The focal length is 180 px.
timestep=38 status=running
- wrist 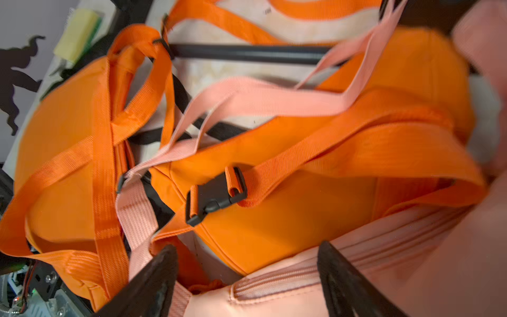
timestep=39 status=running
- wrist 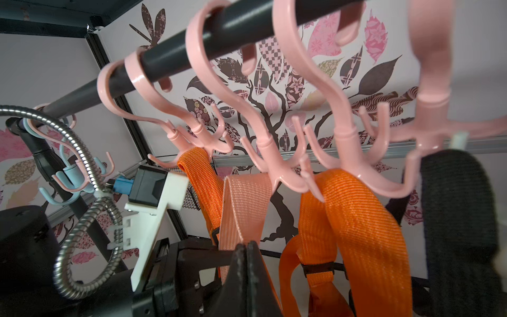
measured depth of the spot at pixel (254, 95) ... 0.553 m
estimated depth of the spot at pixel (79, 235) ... 0.142 m
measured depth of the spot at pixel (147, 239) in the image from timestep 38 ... 0.202 m
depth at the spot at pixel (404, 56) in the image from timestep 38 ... 0.150 m
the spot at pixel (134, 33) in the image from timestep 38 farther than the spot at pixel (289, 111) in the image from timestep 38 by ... 0.053 m
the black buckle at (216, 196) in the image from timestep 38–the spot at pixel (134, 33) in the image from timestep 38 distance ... 0.236 m
